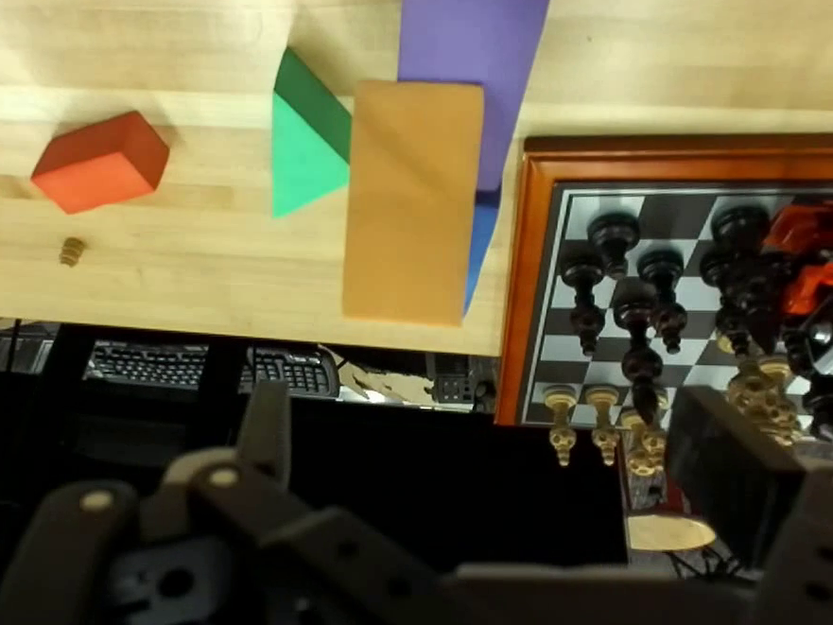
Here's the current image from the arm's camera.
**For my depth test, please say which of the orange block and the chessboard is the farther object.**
the chessboard

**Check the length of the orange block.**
71 mm

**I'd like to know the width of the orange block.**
38 mm

